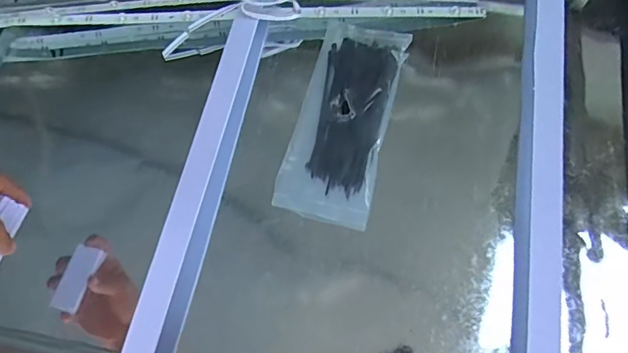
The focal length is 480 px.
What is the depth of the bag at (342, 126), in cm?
50.1
